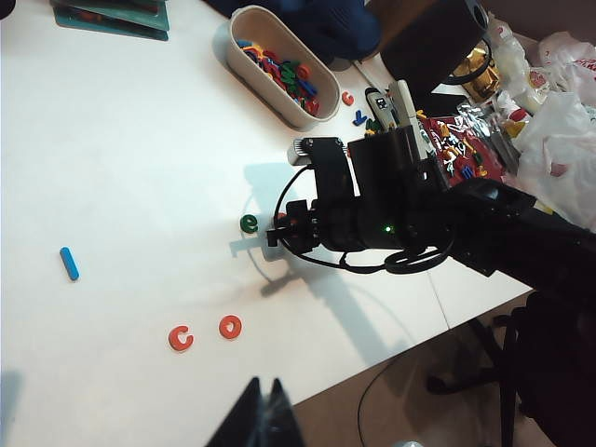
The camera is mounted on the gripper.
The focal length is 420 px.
Query: What is the distance between the camera and the surface at (x=26, y=111)? (in inches)
Result: It's roughly 16.6 inches from the lens.
Query: is the surface at (x=208, y=132) further away than 30 inches from cam
(Y/N)
Result: N.
Query: I want to know how far the surface at (x=48, y=370) is from the camera. (in inches)
Result: 14.2 inches from the camera.
Query: Tell me which of the surface at (x=447, y=380) and the surface at (x=69, y=135) sits nearer to the lens.
Result: The surface at (x=69, y=135).
Query: Depth reading at the surface at (x=192, y=402)? (in inches)
Result: The surface at (x=192, y=402) sits about 16.4 inches away.
Query: What's the distance from my viewpoint to the surface at (x=113, y=401)? (in inches)
Result: It's about 14.9 inches away.
Query: what is distance between the surface at (x=26, y=111) and the surface at (x=208, y=132)
(in inches)
Result: Roughly 7.6 inches.
Query: What distance separates the surface at (x=69, y=135) from the surface at (x=113, y=401)? (in inches)
Result: About 10.5 inches, straight-line.
